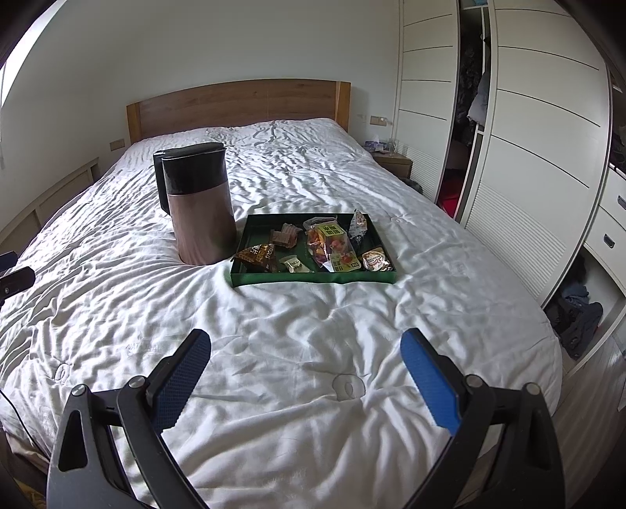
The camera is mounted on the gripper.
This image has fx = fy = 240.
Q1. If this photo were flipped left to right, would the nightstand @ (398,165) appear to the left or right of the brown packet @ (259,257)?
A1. left

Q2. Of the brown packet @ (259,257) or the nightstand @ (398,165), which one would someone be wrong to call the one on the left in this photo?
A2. the nightstand

